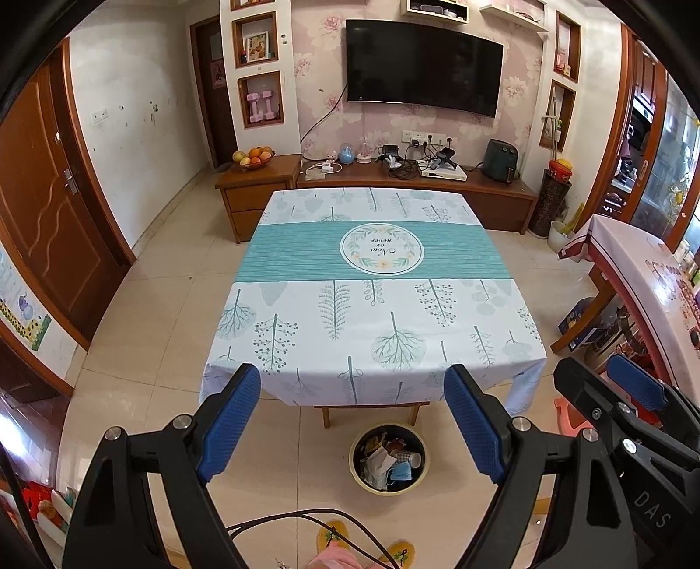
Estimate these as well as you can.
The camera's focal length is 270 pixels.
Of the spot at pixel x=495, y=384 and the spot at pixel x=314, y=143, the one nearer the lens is the spot at pixel x=495, y=384.
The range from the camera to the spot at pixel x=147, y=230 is 6.1 feet.
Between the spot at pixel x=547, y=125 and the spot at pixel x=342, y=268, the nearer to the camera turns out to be the spot at pixel x=342, y=268.
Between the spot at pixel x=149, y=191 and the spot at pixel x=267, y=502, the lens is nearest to the spot at pixel x=267, y=502.
